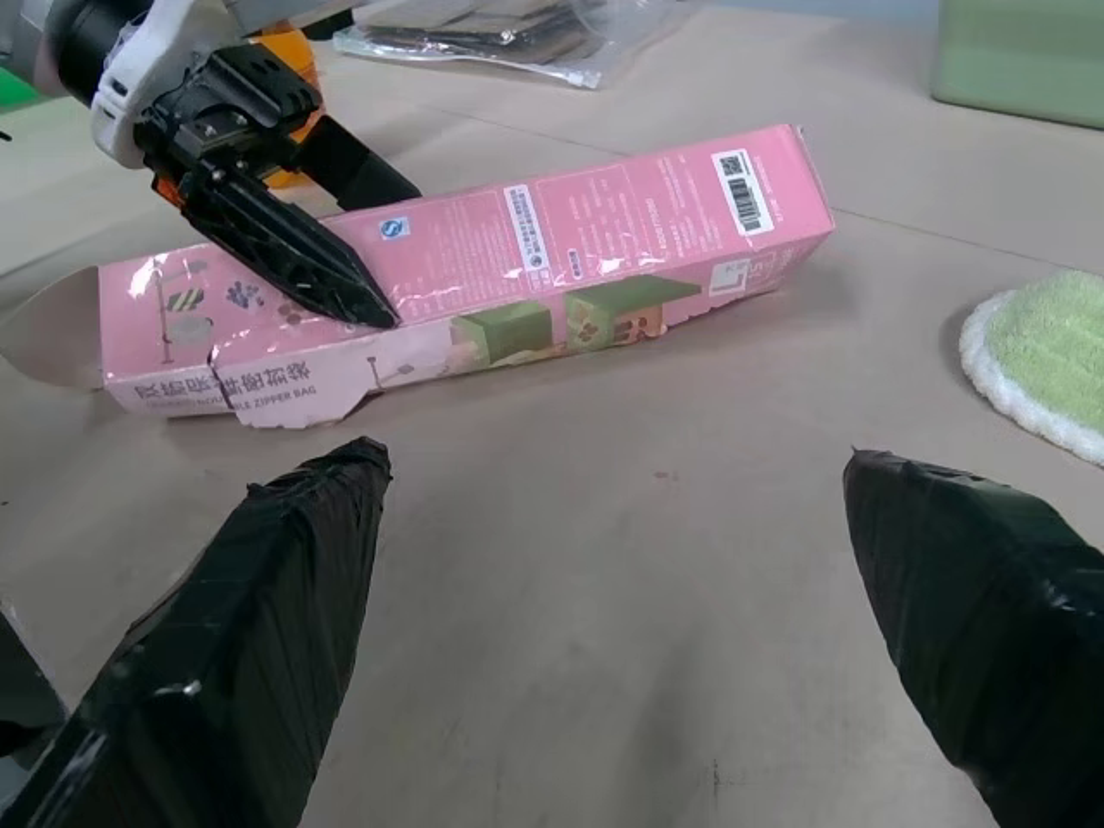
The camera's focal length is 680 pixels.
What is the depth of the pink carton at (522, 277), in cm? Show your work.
Actual span: about 27.4 cm
Opposite edges: (101, 368), (828, 212)
Span in the image = sqrt((828 - 101)^2 + (368 - 212)^2) = 744 px
Distance = focal length * actual span / span in the image = 680 * 27.4 / 744 = 25.0 cm
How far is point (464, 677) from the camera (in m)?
0.171
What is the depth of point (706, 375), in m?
0.249
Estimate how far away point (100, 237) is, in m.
0.373
